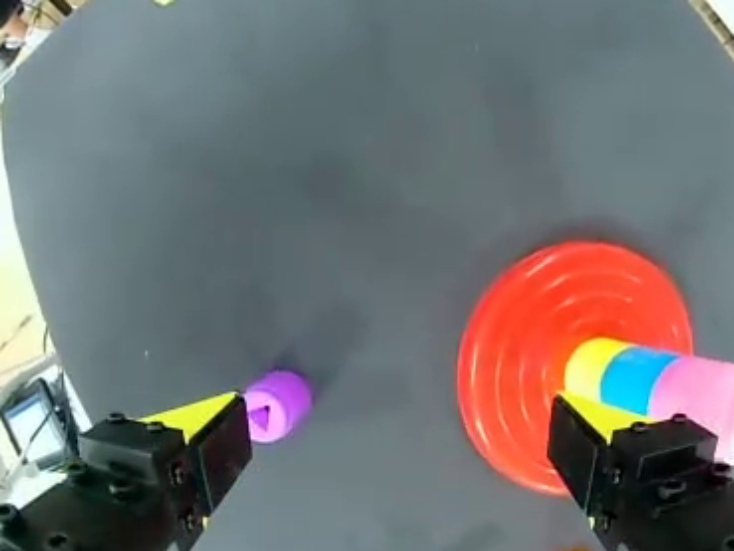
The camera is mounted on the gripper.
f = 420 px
The z-distance from the camera to the spot at pixel (538,138) is 26.2 centimeters.
Taking the spot at pixel (197,482) as the reference, the spot at pixel (591,532) is farther away by 15.6 centimeters.
The spot at pixel (386,152) is at a depth of 27.0 centimeters.
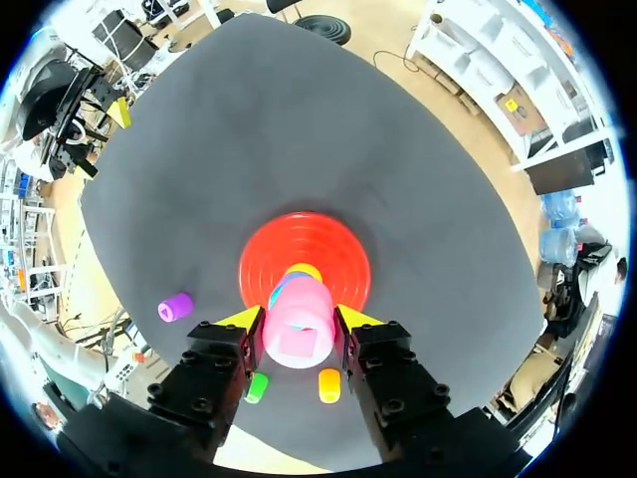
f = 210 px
The z-distance from the camera to the spot at pixel (398,252) is 26.4 centimeters.
Taking the spot at pixel (461,255) as the reference, the spot at pixel (384,66) is farther away by 73.2 centimeters.
The spot at pixel (168,80) is at a depth of 29.8 centimeters.
